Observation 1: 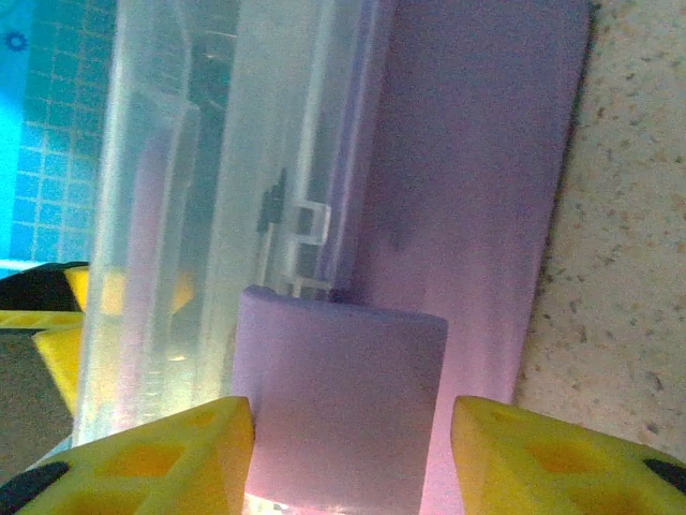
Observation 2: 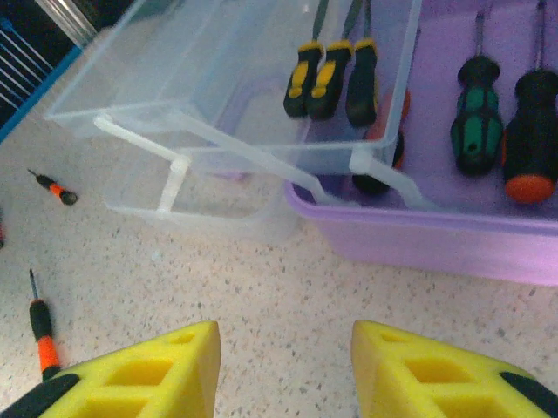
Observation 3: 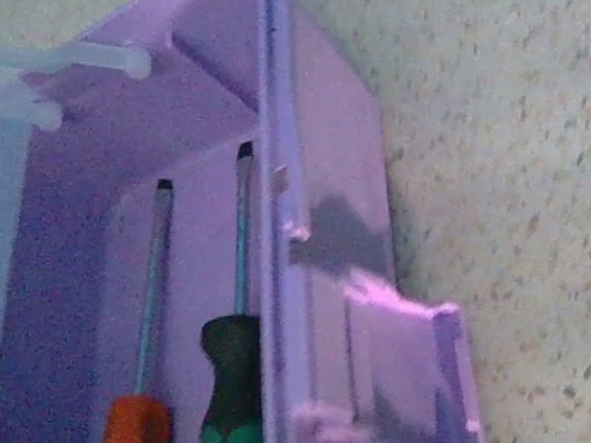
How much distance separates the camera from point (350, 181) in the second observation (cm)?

Point (350, 181) in the second observation sits about 25.3 centimetres away.

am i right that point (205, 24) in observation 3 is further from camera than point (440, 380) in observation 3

yep

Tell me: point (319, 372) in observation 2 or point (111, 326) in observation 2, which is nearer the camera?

It looks like point (319, 372) in observation 2 is nearer.

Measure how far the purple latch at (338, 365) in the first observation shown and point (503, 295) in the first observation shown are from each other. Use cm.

6.3 centimetres

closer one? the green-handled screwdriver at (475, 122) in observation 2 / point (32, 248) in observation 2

The green-handled screwdriver at (475, 122) in observation 2 is closer.

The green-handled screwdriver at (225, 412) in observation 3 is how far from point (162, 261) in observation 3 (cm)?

Looks like 9.3 centimetres.

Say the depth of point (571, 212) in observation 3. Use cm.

It's 18.8 centimetres away.

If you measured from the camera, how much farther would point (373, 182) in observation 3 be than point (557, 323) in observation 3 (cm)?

Point (373, 182) in observation 3 sits 3.4 centimetres further back.

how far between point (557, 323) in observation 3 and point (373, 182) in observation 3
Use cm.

About 7.1 centimetres, straight-line.

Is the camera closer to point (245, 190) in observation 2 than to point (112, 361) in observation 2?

nope

